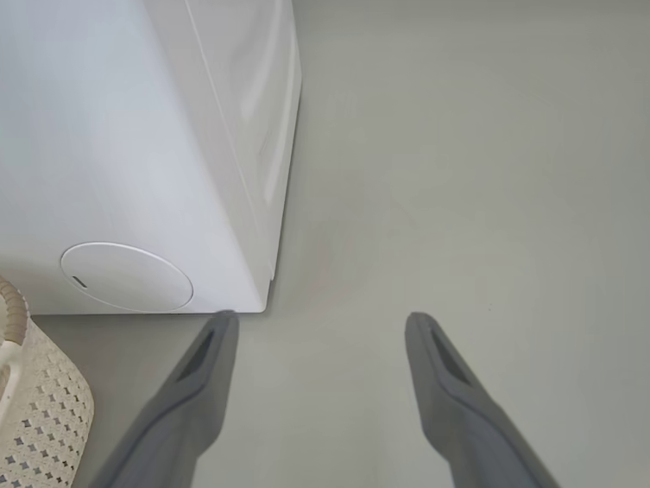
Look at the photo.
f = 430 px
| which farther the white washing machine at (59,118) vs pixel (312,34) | Pixel (312,34) |
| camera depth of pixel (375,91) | 22 inches |
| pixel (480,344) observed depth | 13 inches |
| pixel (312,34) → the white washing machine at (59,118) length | 22 inches |
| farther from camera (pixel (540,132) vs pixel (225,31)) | Pixel (540,132) |
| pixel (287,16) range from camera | 19 inches |
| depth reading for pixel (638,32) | 23 inches |
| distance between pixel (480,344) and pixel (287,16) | 16 inches |
